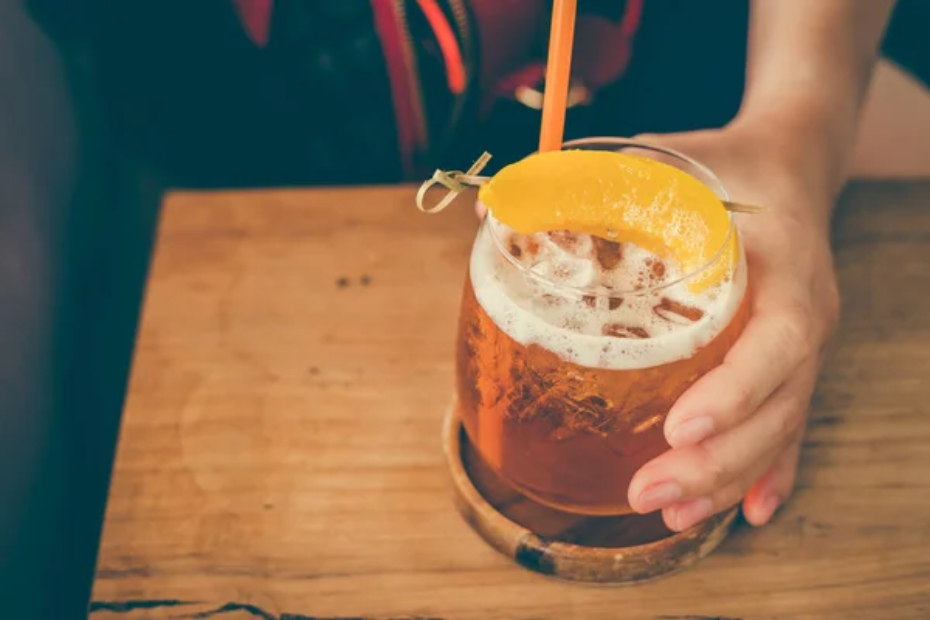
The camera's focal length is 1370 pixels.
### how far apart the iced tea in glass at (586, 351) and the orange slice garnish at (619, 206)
It's about 4.9 centimeters.

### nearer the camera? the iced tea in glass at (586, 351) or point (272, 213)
Pretty sure it's the iced tea in glass at (586, 351).

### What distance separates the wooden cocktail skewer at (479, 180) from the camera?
That's 43.8 centimeters.

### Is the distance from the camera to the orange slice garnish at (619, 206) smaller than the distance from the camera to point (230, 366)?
Yes

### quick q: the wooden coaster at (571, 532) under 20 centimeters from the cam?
No

